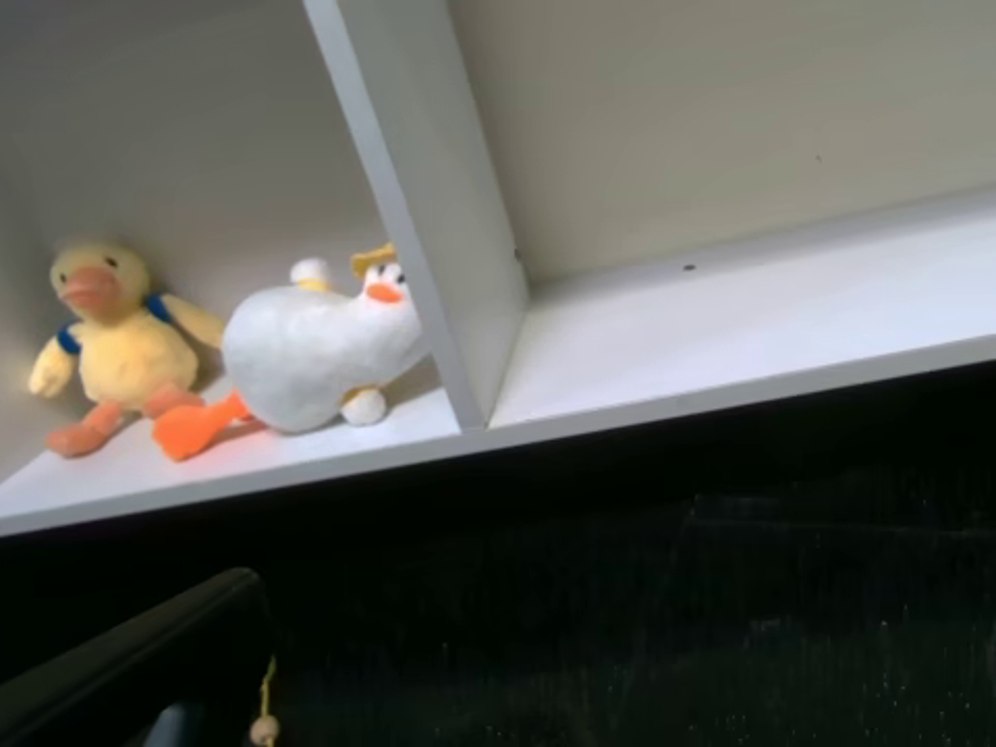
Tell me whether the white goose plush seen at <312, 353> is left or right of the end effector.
left
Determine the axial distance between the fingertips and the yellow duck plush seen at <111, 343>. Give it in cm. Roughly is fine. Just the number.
30
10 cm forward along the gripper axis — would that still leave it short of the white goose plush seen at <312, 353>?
yes
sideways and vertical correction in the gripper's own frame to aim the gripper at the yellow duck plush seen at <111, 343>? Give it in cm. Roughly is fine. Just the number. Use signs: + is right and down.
-31, 10
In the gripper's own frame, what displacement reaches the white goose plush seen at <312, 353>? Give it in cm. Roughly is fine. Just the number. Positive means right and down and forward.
-14, 7, 22
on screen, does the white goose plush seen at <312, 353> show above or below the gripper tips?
above
